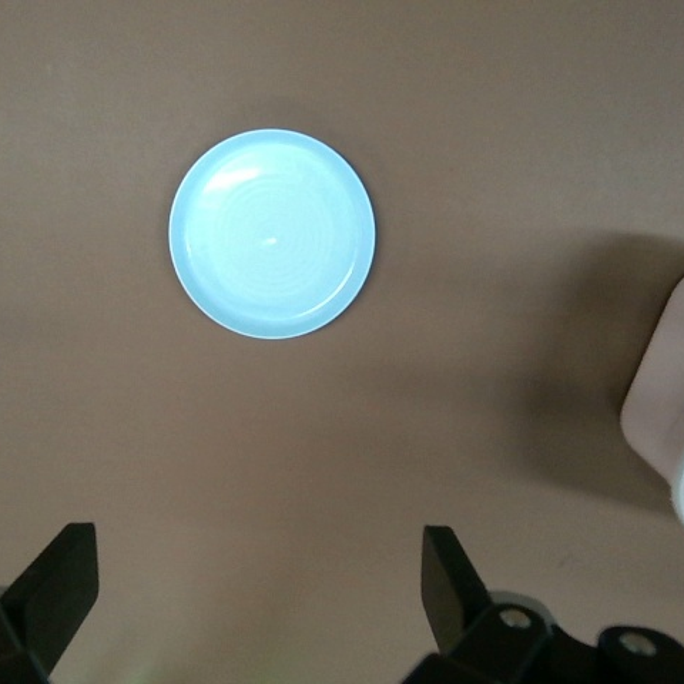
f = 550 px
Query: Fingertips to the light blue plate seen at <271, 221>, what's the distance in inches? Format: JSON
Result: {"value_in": 15.1}
